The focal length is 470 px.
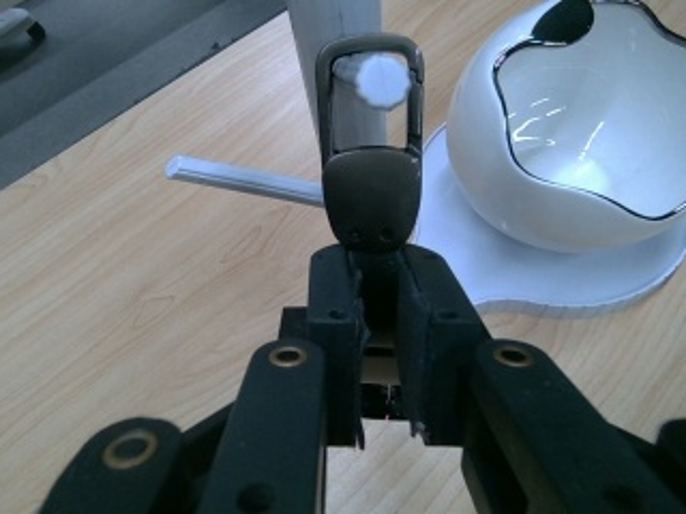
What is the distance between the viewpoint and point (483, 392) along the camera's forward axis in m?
0.07

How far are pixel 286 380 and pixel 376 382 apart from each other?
1.87 inches

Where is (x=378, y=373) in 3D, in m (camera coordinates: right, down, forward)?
(0.008, 0.028, 0.111)

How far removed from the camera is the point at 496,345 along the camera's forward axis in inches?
3.01

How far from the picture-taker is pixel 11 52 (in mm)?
1536

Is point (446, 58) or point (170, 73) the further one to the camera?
point (170, 73)

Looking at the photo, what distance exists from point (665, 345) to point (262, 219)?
0.820 feet

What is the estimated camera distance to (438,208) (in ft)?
0.97

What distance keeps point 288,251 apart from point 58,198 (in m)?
0.19

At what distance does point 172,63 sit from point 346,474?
1.48 meters

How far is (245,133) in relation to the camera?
0.37 meters

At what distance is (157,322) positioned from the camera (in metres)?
0.29

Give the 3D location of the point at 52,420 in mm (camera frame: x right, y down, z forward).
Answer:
(-168, 95, 261)

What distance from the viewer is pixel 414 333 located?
0.287 feet

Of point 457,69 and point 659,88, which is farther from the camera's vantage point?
point 457,69

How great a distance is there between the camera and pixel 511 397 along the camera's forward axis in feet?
0.21

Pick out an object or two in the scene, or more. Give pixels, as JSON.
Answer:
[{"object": "dark metal clip", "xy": [371, 161]}, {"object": "white peg", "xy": [369, 76]}]

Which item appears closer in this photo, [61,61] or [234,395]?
[234,395]
